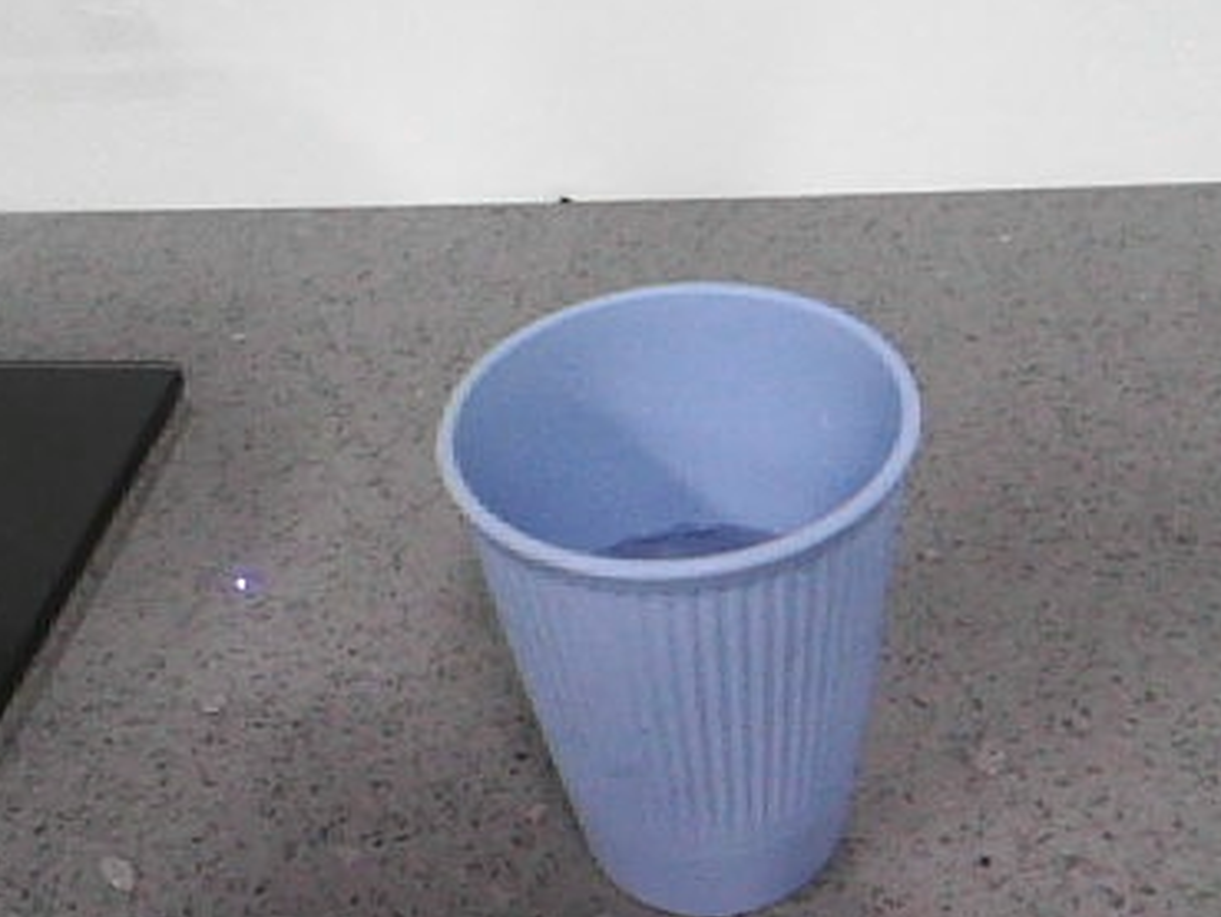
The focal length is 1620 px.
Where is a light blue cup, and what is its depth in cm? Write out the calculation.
Location: (670, 458)
Edges: (625, 293), (839, 842)
Apparent size = √((839 − 625)² + (842 − 293)²) = 589 px
True size ≈ 11.7 cm
Distance = focal length × true size / apparent size = 1620 × 11.7 / 589 = 32.2 cm
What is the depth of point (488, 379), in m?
0.29
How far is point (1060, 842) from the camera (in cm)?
33.6
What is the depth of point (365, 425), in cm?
47.0
